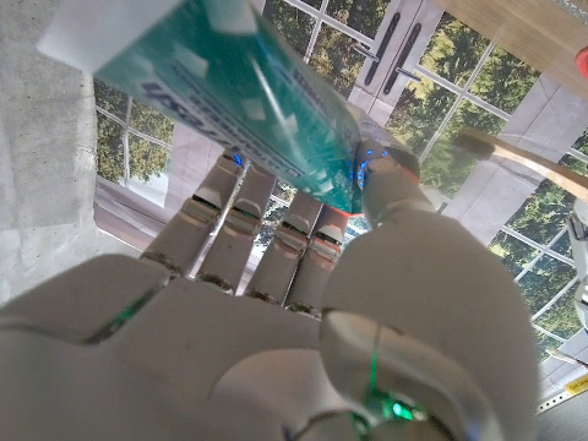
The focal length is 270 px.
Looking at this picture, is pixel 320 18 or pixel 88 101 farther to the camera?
pixel 88 101

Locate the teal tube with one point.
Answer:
(234, 91)

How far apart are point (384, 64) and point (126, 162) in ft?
2.351

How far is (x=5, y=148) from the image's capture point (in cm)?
60.3

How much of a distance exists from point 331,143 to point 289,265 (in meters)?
0.048

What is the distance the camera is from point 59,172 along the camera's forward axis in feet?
2.516

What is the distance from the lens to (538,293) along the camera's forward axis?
0.739 metres

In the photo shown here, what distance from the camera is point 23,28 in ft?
1.796

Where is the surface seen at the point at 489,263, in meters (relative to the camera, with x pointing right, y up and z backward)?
(0.041, -0.008, -0.056)

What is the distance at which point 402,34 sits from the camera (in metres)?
0.547

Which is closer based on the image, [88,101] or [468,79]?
[468,79]

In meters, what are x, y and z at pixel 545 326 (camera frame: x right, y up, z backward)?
(0.743, -0.289, -0.780)

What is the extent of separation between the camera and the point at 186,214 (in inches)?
4.25

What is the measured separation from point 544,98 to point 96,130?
3.569ft

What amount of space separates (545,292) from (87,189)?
1.373 meters

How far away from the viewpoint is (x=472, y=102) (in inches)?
22.66

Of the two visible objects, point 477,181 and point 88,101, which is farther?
point 88,101

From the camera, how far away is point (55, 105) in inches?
26.65
